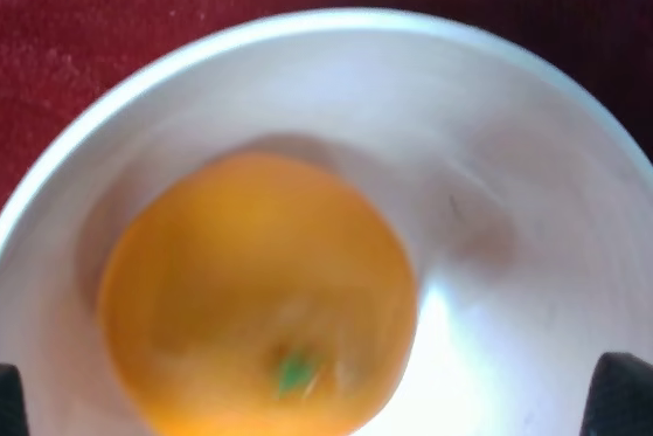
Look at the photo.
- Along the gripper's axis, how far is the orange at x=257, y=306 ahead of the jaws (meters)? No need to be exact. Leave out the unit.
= 0.04
